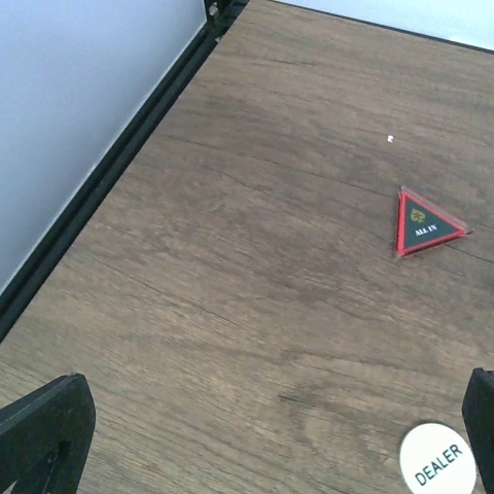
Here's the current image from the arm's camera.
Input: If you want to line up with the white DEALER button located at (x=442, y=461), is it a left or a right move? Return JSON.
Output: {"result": "right"}
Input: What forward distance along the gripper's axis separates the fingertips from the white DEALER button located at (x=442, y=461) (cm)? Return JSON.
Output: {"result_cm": 10.2}
